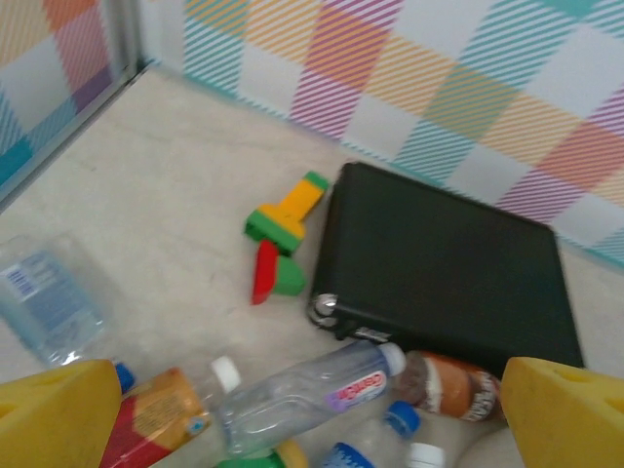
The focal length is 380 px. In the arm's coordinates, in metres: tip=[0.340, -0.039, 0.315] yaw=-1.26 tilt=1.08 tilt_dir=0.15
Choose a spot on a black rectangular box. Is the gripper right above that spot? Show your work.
Black rectangular box: at (439, 273)
Spot straight below the gripper: (209, 464)
Offset right in the image ≈ 0.211 m
Offset up in the image ≈ 0.175 m
Image right, in the arm's axes = (cos(yaw), sin(yaw)) = (cos(-1.26), sin(-1.26)) = (0.306, -0.952)
Image up, in the arm's axes = (-sin(yaw), cos(yaw)) = (0.952, 0.306)
Move = offset right * image right + offset up * image up = 0.211 * (0.306, -0.952) + 0.175 * (0.952, 0.306) = (0.231, -0.147) m
Goal = tip + move = (0.340, -0.039) + (0.231, -0.147) = (0.571, -0.186) m
Distance to move = sqrt(0.231^2 + (-0.147)^2) = 0.274 m
Lined up (within 0.02 m)? 0.274 >= 0.02, so no
